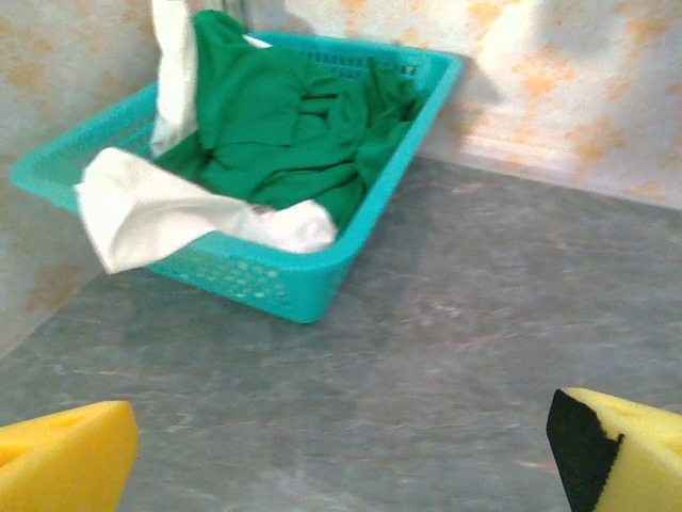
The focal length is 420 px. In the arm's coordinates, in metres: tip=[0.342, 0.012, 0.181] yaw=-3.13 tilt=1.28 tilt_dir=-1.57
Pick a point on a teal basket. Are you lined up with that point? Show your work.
Teal basket: pixel (294, 287)
Going straight down, the gripper lands: below the image
Error right in the image ≈ -0.028 m
Error up in the image ≈ 0.139 m
Image right, in the arm's axes = (cos(yaw), sin(yaw)) = (cos(-3.13), sin(-3.13)) = (-1.000, -0.012)
Image up, in the arm's axes = (-sin(yaw), cos(yaw)) = (0.012, -1.000)
Move = error right · image right + error up · image up = -0.028 · (-1.000, -0.012) + 0.139 · (0.012, -1.000) = (0.030, -0.139) m
New position = tip + move = (0.342, 0.012) + (0.030, -0.139) = (0.372, -0.127) m
Distance to move = √(0.030² + (-0.139)²) = 0.142 m
Lined up (within 0.02 m)? 0.142 ≥ 0.02, so no
